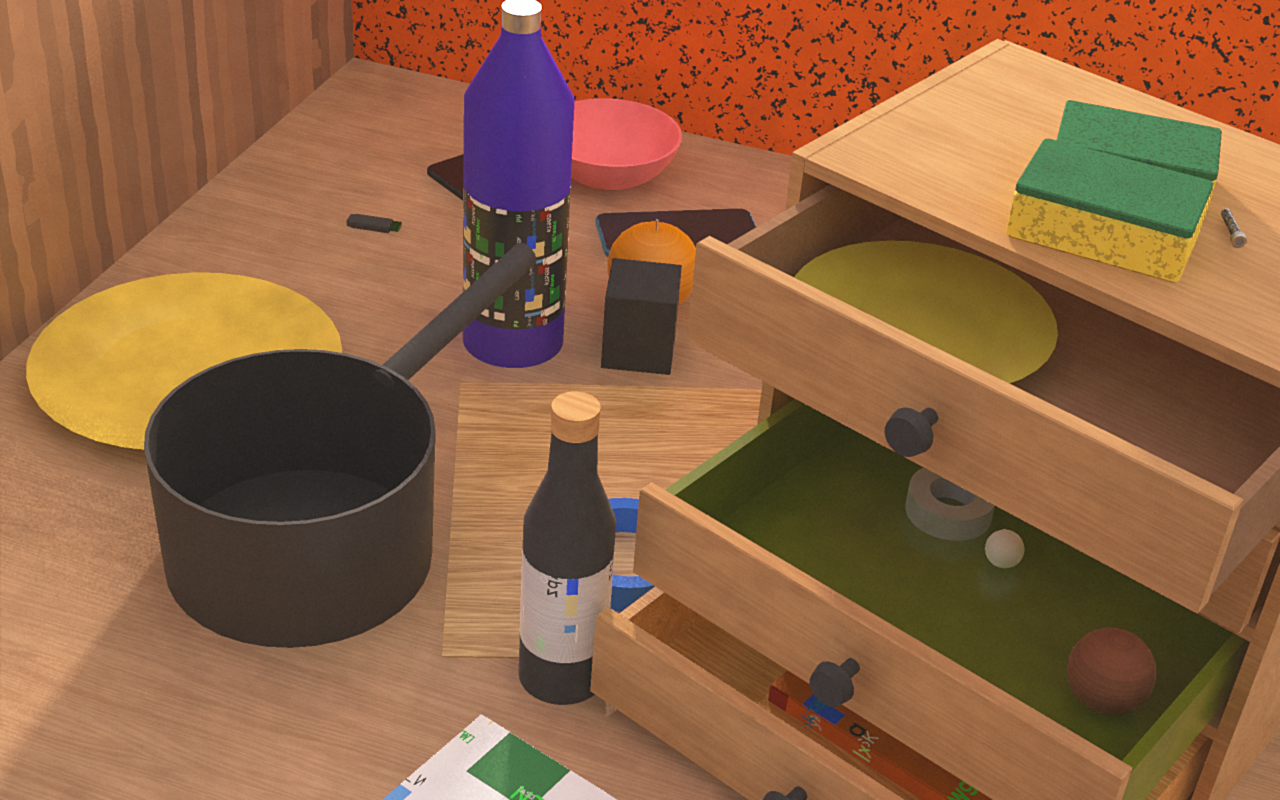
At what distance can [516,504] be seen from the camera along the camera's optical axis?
1.363 metres

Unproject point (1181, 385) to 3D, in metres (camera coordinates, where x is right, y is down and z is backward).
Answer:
(0.331, -0.009, -1.081)

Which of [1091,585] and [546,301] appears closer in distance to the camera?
[1091,585]

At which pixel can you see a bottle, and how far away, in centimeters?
(566, 559), 111.9 centimeters

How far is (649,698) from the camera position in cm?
115.1

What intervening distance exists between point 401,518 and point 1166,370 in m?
0.512

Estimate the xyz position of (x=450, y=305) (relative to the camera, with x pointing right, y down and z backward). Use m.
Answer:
(-0.145, -0.072, -1.350)

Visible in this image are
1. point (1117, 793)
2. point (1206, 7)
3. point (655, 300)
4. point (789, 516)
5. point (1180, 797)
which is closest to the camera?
point (1117, 793)

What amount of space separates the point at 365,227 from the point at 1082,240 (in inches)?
32.51

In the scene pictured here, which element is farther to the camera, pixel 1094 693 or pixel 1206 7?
pixel 1206 7

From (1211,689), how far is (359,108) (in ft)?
3.741

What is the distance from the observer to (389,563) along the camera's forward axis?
1.223 m

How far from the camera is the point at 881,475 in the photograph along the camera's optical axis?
126.4 cm

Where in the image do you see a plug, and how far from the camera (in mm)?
(373, 223), 1668 mm

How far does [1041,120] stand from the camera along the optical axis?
3.854ft

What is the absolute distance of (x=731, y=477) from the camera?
1194mm

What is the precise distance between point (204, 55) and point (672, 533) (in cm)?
79.9

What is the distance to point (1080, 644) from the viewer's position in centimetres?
107.7

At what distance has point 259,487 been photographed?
1355mm
